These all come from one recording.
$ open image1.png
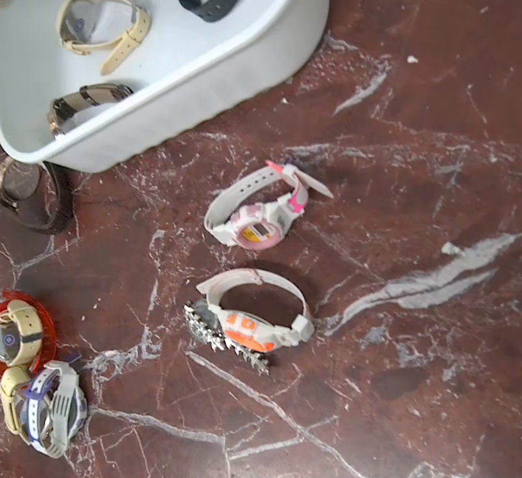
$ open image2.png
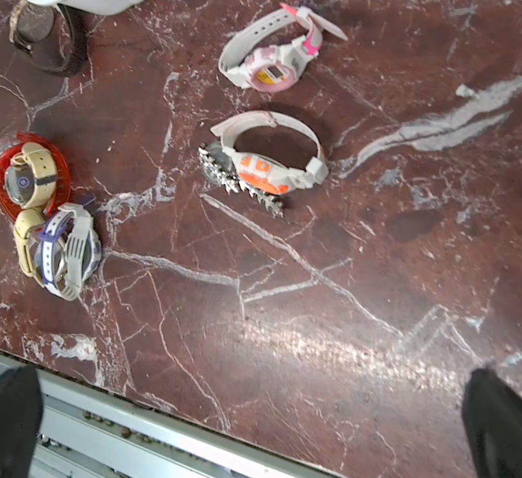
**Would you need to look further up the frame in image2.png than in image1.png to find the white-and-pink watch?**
Yes.

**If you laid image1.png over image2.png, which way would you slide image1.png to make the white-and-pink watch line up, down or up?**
Up.

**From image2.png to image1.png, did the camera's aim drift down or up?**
Up.

